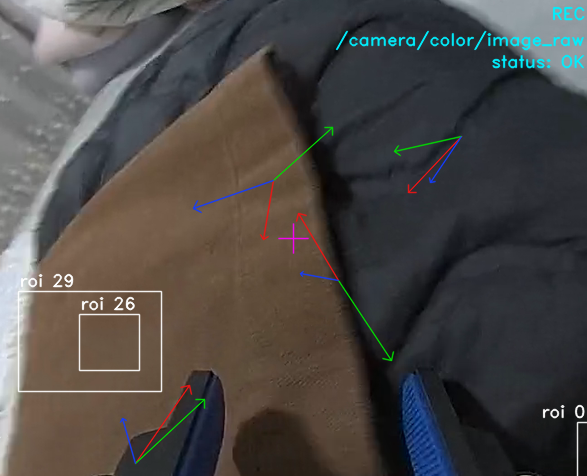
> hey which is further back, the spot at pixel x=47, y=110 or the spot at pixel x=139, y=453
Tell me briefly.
The spot at pixel x=47, y=110, I'd say.
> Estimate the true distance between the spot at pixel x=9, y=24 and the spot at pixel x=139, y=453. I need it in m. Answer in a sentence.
I get 2.86 metres.
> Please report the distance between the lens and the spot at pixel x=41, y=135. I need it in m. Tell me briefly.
About 2.47 metres from the camera.
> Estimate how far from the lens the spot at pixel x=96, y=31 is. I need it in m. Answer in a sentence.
The camera is 1.44 metres from the spot at pixel x=96, y=31.
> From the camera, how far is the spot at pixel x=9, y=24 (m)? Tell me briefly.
Roughly 2.36 metres.
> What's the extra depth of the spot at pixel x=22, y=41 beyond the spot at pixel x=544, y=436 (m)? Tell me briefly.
2.28 metres more distance.
